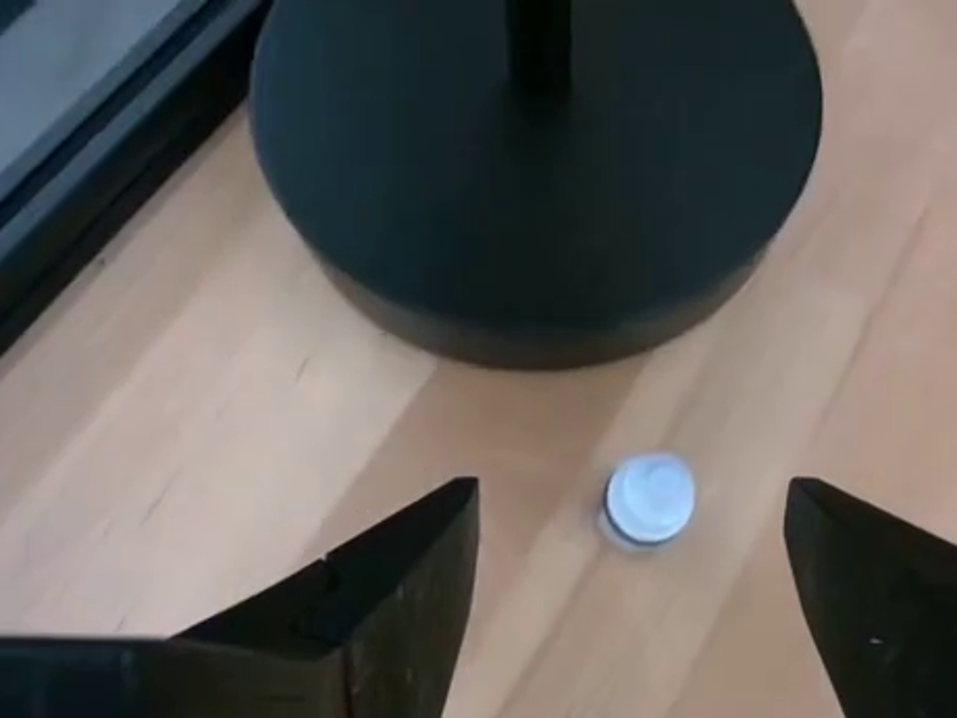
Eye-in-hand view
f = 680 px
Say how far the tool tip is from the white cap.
33mm
